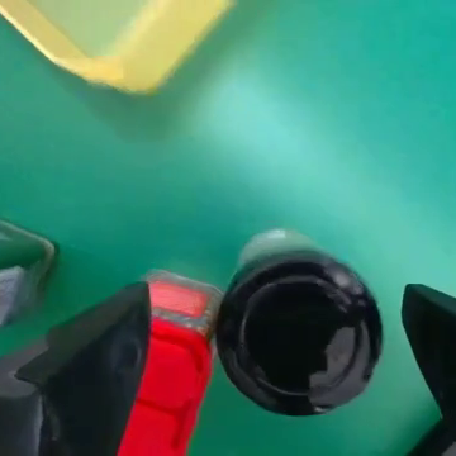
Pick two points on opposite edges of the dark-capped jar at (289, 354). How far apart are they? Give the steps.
True size ≈ 4.9 cm
Endpoints: (266, 409), (331, 257)
Size in the image = sqrt((331 - 266)^2 + (409 - 257)^2) = 165 px
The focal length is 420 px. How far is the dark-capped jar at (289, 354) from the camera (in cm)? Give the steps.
Depth = focal length * true size / size in the image = 420 * 4.9 / 165 = 12.5 cm
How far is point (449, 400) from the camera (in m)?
0.09
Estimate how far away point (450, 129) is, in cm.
20.5
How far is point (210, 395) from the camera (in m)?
0.22
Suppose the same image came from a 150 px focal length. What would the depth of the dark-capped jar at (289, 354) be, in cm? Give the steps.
Depth = focal length * true size / size in the image = 150 * 4.9 / 165 = 4.5 cm
